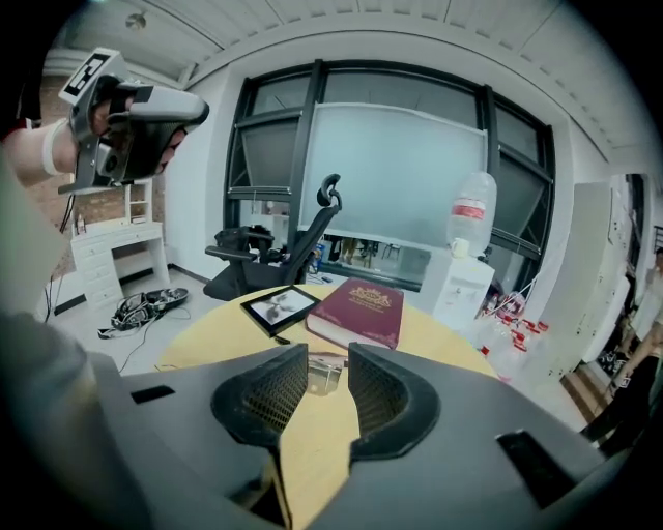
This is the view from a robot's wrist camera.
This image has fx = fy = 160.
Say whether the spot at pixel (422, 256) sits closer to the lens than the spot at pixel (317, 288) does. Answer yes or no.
No
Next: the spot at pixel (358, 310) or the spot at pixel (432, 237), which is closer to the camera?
The spot at pixel (358, 310)
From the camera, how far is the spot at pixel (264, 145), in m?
About 1.35 meters
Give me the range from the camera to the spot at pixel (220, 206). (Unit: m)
About 1.45 meters
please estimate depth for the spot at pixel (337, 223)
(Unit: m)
About 1.38 meters
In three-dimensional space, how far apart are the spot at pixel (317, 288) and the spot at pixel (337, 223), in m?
About 1.07 meters
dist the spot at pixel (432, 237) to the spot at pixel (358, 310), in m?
About 1.30 meters
